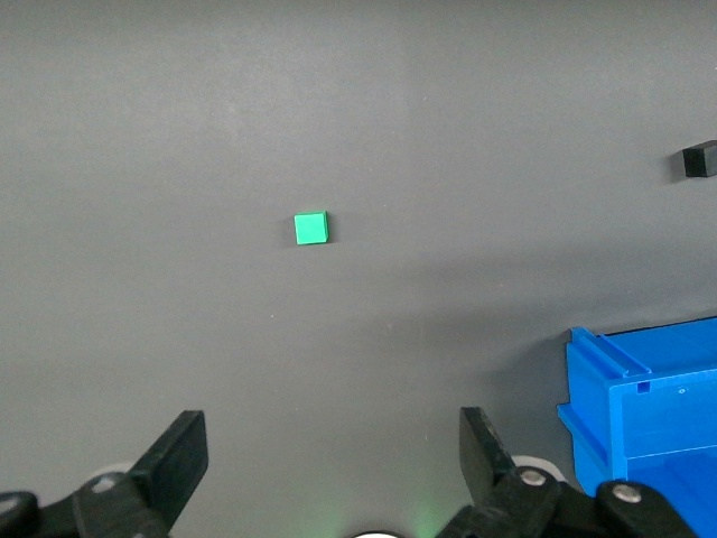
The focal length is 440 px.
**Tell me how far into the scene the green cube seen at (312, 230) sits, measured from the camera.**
53 centimetres

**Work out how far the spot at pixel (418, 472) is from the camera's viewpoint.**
65 centimetres

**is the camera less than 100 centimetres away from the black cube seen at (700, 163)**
yes

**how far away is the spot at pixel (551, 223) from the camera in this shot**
55 centimetres

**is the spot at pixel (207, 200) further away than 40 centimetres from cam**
yes

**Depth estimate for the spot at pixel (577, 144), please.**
53 centimetres

